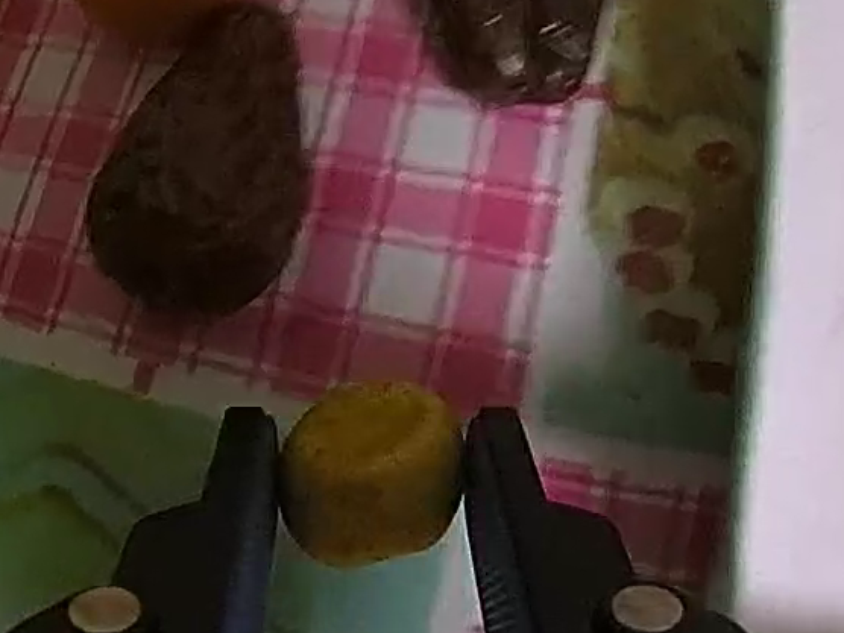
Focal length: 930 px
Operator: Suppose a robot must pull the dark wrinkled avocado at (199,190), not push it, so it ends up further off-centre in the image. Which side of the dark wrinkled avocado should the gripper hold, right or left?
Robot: left
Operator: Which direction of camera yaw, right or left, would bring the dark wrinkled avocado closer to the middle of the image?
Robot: left
